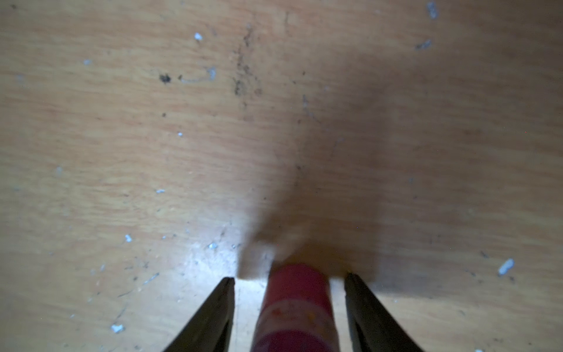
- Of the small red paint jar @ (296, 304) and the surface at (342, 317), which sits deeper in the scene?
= surface at (342, 317)
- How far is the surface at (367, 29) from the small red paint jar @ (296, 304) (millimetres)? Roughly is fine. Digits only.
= 99
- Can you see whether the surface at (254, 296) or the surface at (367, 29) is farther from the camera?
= surface at (254, 296)
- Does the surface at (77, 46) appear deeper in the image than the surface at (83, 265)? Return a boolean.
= False
